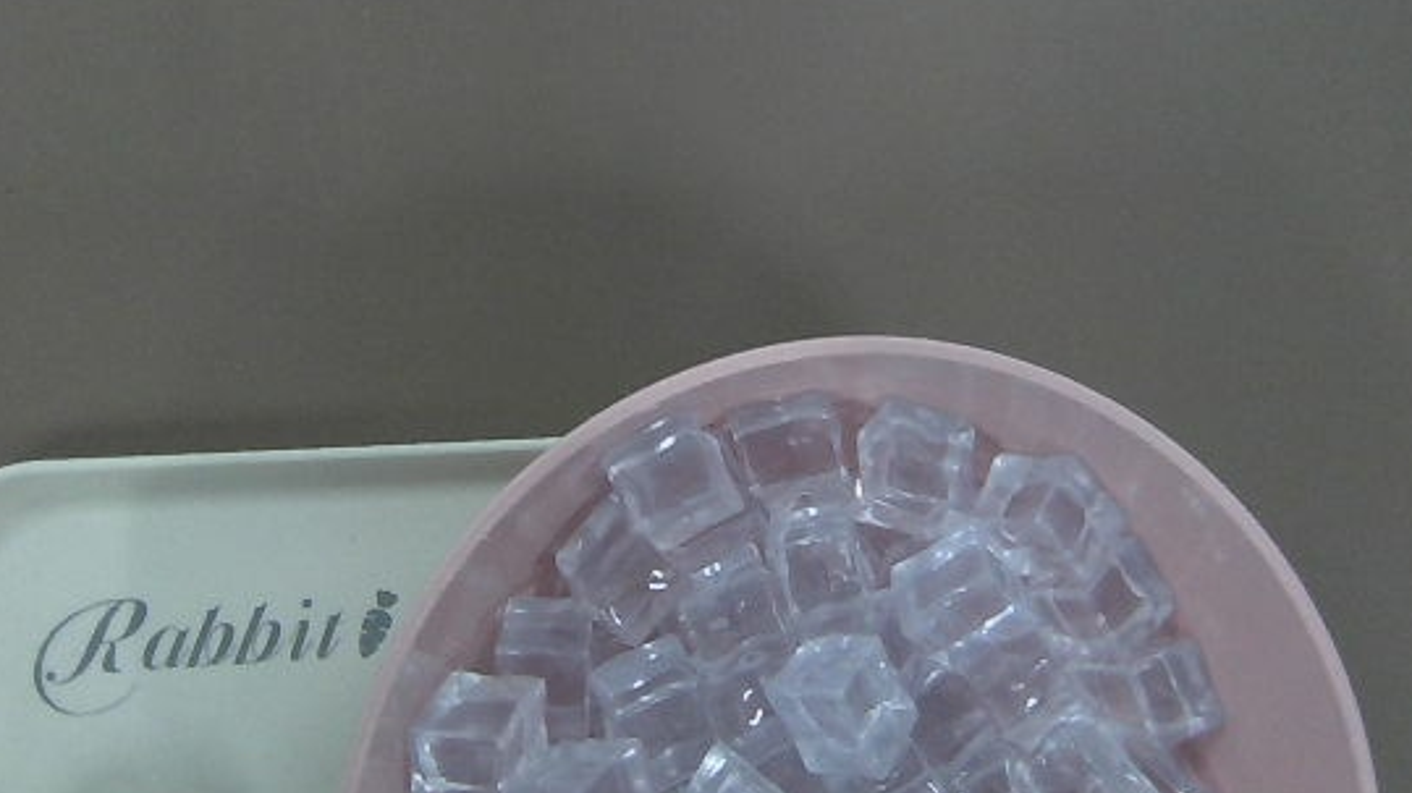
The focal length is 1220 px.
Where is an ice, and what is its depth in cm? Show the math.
Position in the image: (478, 728)
Edge pixels: (412, 747), (543, 747)
Span in the image = 543 − 412 = 131 px
True span ≈ 2.7 cm
Depth = focal length × true span ÷ span in the image = 1220 × 2.7 ÷ 131 = 25.1 cm
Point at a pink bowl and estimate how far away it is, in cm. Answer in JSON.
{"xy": [1287, 760], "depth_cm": 25.3}
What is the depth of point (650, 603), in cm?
27.0
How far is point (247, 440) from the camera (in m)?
0.314
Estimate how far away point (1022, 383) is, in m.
0.238
